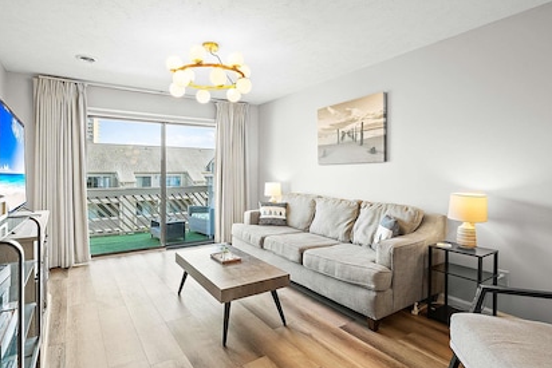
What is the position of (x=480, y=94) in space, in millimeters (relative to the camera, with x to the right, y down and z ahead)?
(1763, -787, 2759)

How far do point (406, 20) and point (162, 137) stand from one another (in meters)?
3.59

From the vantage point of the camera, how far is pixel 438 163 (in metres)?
3.04

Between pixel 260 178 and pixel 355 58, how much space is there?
9.03ft

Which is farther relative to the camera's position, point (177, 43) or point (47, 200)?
point (47, 200)

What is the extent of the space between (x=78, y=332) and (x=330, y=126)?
139 inches

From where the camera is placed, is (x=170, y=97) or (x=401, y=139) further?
(x=170, y=97)

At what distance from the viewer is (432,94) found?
308cm

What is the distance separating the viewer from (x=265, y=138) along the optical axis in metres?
5.34

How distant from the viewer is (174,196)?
521cm

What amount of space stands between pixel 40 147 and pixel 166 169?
1.66 meters

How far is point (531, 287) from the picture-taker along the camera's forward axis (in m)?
2.48

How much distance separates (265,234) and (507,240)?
90.2 inches

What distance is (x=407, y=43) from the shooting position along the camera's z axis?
3.03 m

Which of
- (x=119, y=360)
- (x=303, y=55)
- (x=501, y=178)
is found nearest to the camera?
(x=119, y=360)

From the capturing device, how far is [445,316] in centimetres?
252

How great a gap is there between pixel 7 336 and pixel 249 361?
134 cm

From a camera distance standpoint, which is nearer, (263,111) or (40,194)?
(40,194)

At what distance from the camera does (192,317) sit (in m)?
2.43

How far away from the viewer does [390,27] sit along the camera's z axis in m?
2.67

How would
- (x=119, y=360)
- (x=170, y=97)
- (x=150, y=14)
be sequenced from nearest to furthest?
(x=119, y=360)
(x=150, y=14)
(x=170, y=97)

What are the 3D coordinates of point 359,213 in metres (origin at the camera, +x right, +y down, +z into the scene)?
(0.93, 0.34, 3.50)

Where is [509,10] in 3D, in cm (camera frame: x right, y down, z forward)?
(179, -135, 247)
